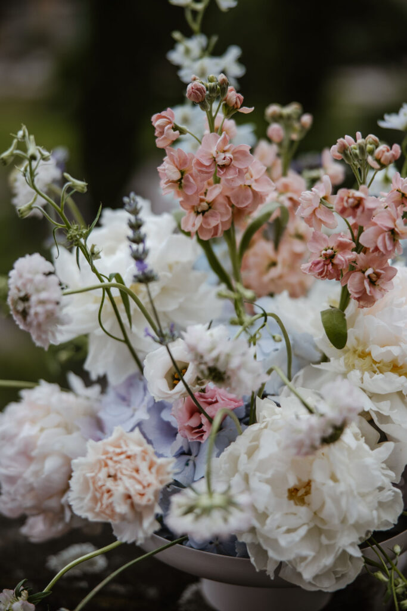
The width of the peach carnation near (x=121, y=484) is 7.3 cm.
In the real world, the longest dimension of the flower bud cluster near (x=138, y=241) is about 5.5 cm.
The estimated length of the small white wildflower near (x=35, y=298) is 5.5 cm.
